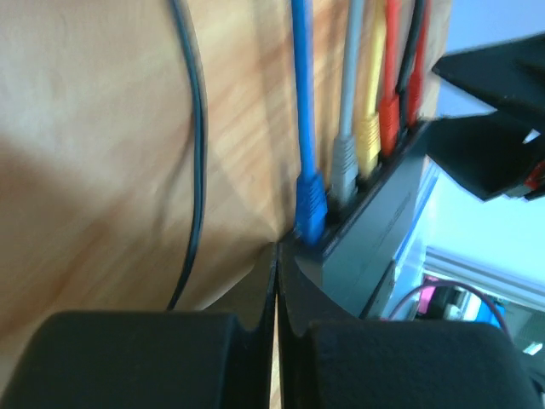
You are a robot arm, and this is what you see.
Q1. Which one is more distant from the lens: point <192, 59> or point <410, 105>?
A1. It's point <410, 105>.

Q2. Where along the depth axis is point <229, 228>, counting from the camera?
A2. Around 124 mm.

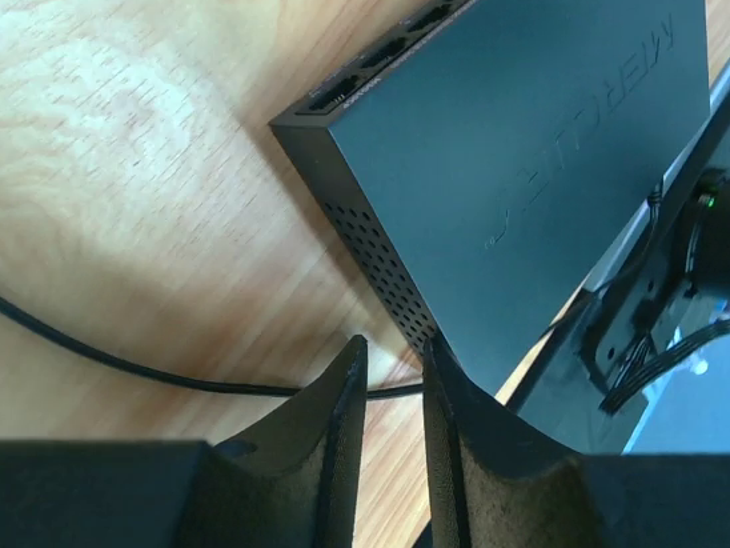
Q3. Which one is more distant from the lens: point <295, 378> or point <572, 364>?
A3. It's point <572, 364>.

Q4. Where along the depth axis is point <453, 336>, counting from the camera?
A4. Around 140 mm.

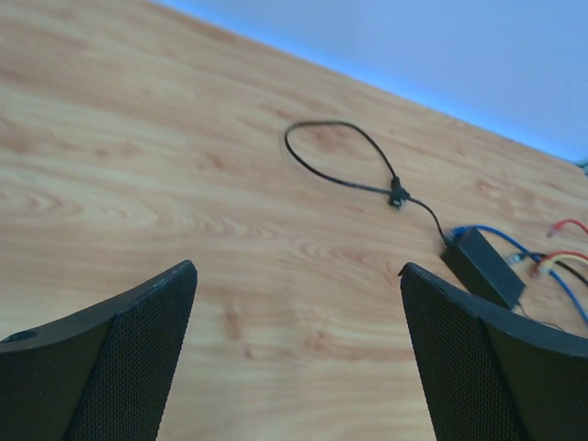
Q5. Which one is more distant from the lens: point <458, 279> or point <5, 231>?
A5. It's point <458, 279>.

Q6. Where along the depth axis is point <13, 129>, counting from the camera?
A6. Around 326 mm.

